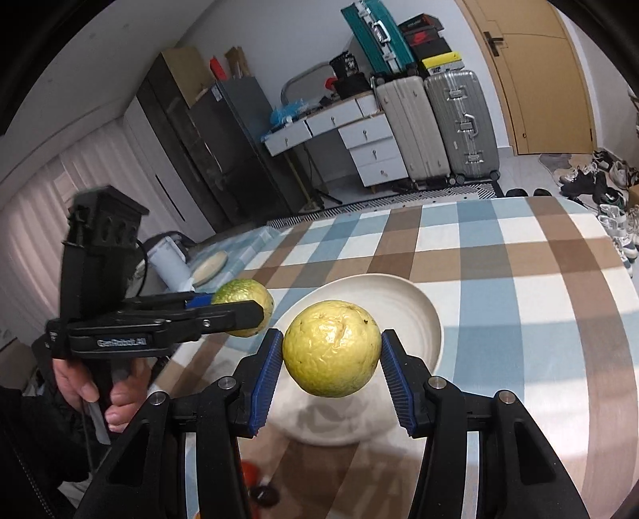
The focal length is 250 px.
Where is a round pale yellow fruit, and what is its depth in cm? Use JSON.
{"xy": [331, 346], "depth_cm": 9.9}
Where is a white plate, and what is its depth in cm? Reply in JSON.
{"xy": [316, 420], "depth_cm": 19.6}
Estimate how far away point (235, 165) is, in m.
1.95
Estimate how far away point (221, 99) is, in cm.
146.7
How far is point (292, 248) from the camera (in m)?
0.52
